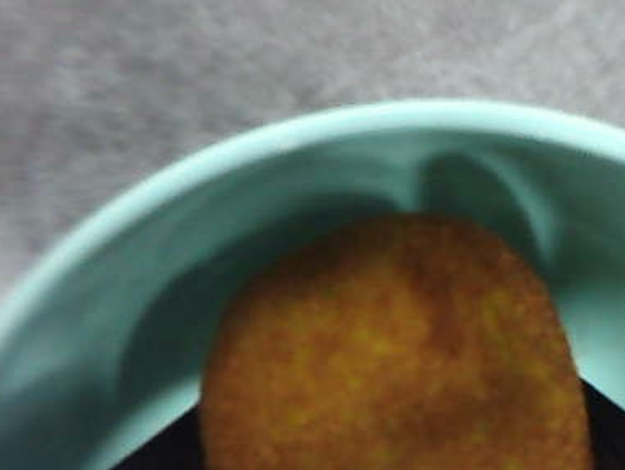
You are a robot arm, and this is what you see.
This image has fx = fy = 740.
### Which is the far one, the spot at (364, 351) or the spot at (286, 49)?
spot at (286, 49)

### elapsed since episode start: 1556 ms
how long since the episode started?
1556 ms

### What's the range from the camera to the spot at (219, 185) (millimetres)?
100

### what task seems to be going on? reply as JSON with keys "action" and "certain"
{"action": "picking up or placing a rounded item at a container", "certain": false}

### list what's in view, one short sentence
A brownish-orange rounded object, a teal bowl-like container, dark gripper parts at the bottom and a grey surface.

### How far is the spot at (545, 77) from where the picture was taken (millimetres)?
125

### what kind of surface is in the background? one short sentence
It's a mottled grey surface, blurry in the photo.

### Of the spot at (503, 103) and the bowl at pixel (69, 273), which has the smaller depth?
bowl at pixel (69, 273)

